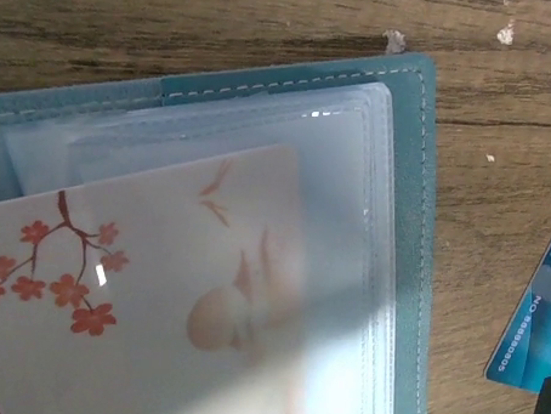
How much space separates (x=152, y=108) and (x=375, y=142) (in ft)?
0.15

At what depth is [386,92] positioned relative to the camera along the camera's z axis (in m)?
0.10

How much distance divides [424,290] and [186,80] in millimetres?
80

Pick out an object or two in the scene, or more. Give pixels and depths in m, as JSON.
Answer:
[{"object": "teal wallet", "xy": [409, 245], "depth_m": 0.116}, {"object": "white blossom card", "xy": [137, 342], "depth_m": 0.078}]

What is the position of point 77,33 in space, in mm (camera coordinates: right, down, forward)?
(-33, -29, 84)

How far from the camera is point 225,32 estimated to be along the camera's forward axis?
0.09 m

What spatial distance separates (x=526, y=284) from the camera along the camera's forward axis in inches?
5.53

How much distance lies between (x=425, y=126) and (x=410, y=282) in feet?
0.13

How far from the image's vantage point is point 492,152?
123 mm

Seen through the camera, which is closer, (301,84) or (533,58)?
(301,84)

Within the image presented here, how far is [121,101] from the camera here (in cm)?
8.5

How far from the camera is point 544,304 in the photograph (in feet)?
0.48

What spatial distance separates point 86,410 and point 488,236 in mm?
108

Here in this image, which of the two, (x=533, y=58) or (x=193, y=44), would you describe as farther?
(x=533, y=58)

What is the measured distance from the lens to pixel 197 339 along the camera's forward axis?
0.09m

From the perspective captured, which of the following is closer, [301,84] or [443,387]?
[301,84]

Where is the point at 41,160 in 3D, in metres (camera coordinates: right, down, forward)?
(-0.037, -0.007, 0.080)

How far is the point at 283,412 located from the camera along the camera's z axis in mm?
100
